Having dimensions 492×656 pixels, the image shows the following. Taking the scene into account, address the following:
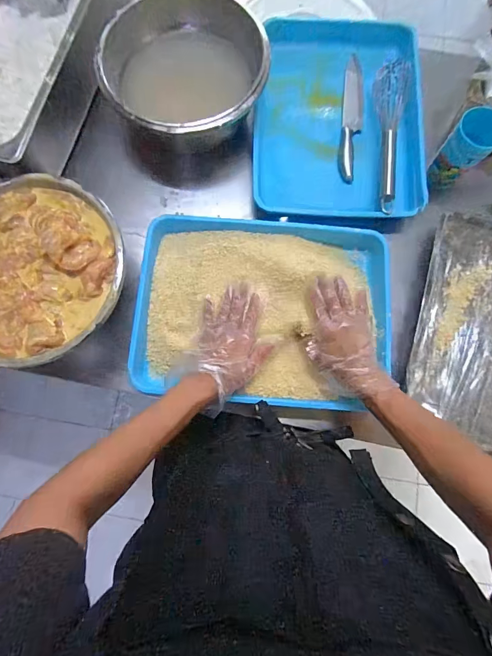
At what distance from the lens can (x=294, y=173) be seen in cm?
64.4

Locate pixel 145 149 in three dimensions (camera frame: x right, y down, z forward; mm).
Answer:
(-181, -322, 617)

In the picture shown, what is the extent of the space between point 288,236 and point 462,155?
30.6cm

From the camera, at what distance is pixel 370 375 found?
1.603ft

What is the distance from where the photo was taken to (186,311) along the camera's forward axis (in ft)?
1.874

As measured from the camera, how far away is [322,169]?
0.649m

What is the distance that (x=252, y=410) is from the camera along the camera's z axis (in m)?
0.515

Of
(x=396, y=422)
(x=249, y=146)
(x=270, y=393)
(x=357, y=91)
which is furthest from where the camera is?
(x=357, y=91)

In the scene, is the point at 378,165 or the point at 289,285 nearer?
the point at 289,285

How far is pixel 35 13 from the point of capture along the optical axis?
0.702 meters

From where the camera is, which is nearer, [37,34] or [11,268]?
[11,268]

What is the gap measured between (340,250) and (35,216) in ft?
1.626

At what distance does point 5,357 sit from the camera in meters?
0.459

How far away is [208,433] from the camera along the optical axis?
477 millimetres

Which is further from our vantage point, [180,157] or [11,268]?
[180,157]

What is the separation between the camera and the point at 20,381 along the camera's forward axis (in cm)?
122.9

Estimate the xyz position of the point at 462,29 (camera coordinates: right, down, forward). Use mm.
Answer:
(1154, -1597, 1871)

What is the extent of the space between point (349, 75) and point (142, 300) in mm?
595

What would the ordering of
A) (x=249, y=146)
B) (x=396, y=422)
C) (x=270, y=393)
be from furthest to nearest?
(x=249, y=146), (x=270, y=393), (x=396, y=422)

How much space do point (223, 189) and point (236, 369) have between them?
35.5 centimetres

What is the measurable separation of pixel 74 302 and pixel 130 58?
1.494 ft

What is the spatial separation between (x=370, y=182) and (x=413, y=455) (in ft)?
1.541

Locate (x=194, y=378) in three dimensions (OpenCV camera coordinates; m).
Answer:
(-0.072, 0.071, 0.484)
